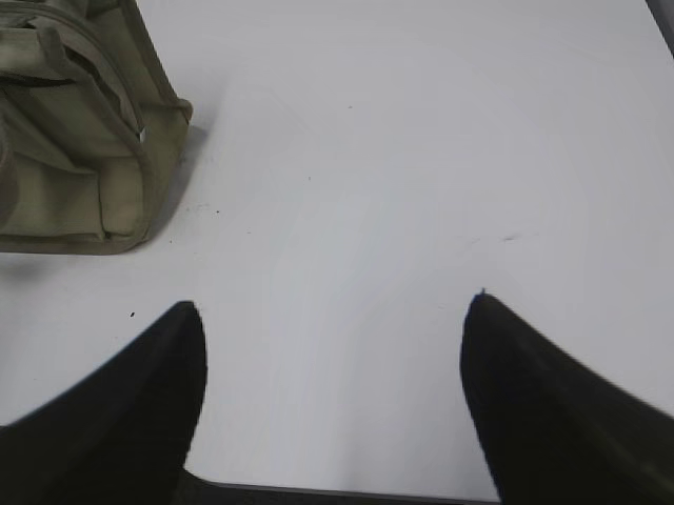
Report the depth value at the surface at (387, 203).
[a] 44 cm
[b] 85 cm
a
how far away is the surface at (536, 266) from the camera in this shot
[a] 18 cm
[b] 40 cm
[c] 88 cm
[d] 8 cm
b
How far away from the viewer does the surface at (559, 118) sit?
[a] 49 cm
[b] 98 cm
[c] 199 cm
a
